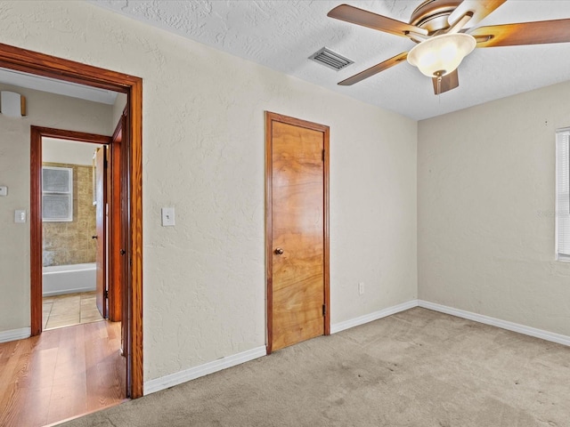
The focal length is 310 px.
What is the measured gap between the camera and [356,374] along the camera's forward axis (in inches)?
93.2

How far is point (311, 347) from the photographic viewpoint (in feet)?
9.32

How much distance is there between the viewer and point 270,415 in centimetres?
189

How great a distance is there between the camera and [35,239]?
312 cm

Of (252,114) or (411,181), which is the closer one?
(252,114)

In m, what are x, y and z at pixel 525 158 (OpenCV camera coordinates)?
(2.49, -0.57, 3.19)

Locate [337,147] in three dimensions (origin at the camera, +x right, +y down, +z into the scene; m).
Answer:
(0.56, -0.71, 3.27)

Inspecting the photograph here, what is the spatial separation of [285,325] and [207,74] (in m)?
2.23

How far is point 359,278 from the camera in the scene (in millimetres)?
3467

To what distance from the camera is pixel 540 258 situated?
310cm

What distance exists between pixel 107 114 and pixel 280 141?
220cm

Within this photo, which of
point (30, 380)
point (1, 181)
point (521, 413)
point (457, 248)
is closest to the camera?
point (521, 413)

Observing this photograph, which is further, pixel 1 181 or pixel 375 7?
pixel 1 181

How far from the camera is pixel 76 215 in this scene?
575 centimetres

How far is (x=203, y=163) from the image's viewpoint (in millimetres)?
2344

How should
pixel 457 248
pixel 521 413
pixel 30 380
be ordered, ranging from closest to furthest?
pixel 521 413 → pixel 30 380 → pixel 457 248

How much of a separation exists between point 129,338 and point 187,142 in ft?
4.65

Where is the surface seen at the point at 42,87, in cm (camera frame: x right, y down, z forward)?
(-245, -127, 310)

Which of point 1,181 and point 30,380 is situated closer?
point 30,380

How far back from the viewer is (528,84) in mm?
3014

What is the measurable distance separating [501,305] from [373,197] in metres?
1.80

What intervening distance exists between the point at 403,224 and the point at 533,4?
2570mm

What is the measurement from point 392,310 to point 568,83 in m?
2.94
